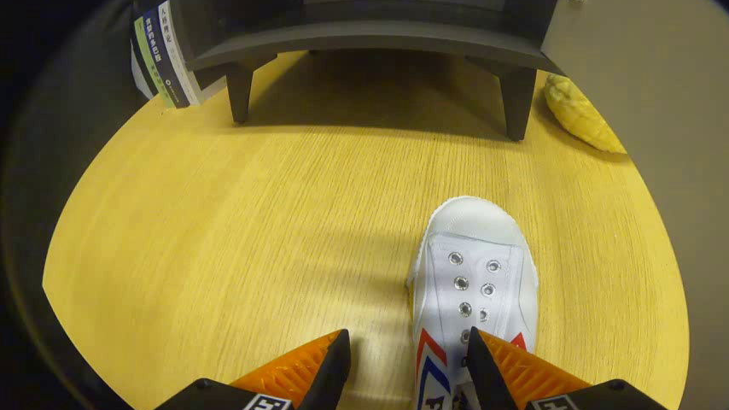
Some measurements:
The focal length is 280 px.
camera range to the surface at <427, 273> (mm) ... 146
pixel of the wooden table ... <221, 233>
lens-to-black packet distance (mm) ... can't see any black packet
